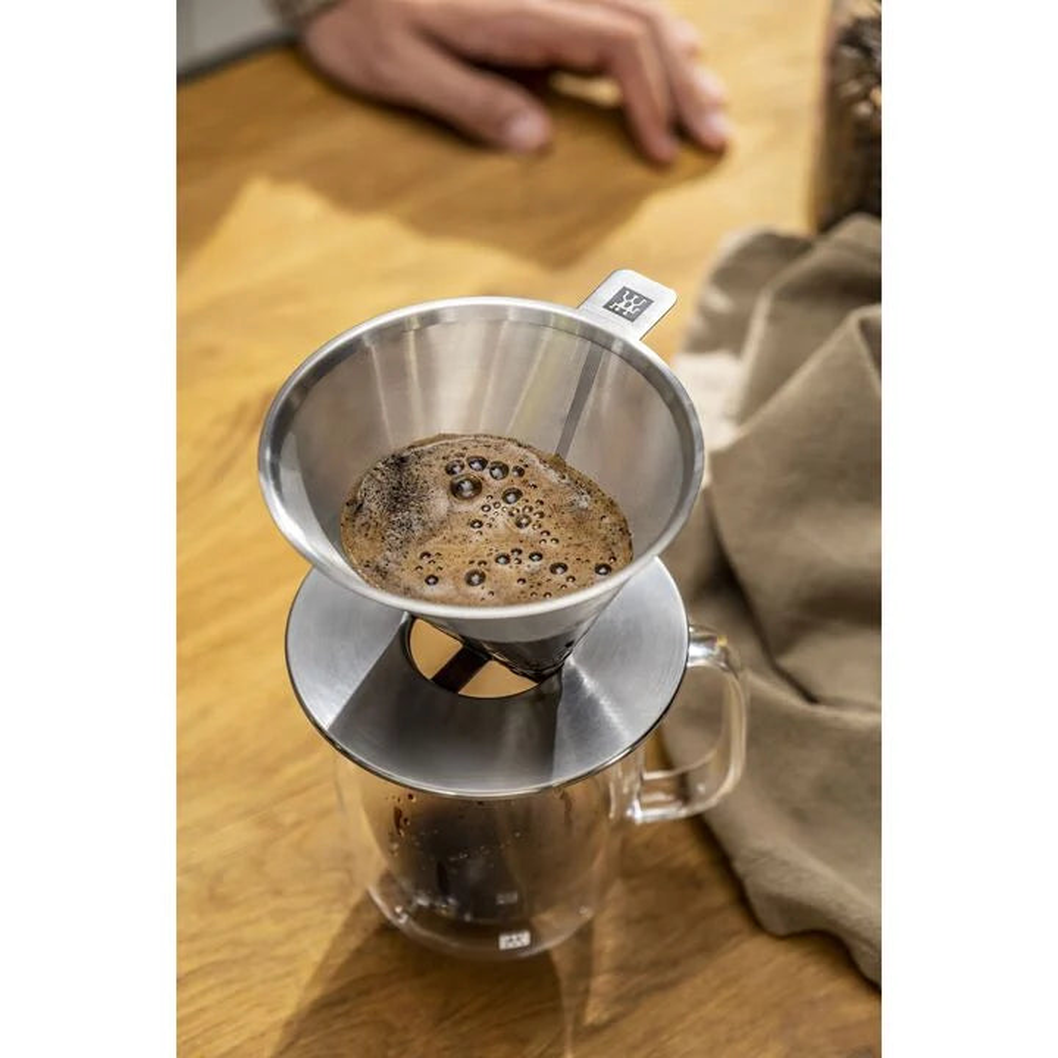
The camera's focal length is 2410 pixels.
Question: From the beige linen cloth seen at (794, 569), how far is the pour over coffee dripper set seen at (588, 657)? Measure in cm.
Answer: about 17.4cm

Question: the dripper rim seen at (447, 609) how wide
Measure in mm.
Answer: about 118mm

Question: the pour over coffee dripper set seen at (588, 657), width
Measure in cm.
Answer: about 12.5cm

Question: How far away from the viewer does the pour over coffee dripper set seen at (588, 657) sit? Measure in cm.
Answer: about 70.5cm

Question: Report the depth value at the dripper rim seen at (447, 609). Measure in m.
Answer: about 0.620m

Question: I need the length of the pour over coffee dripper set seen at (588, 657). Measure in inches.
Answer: about 7.5in

